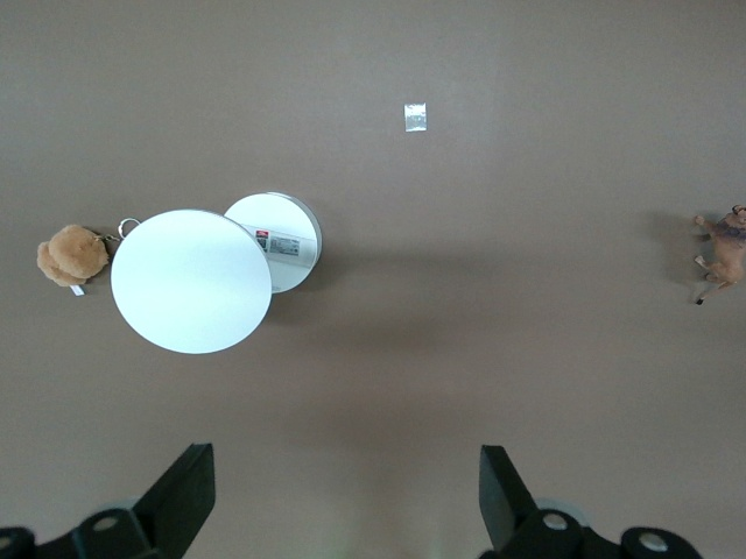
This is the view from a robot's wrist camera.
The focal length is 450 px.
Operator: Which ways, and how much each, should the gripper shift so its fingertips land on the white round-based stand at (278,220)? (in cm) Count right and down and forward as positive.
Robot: [-10.3, -10.4, +36.4]
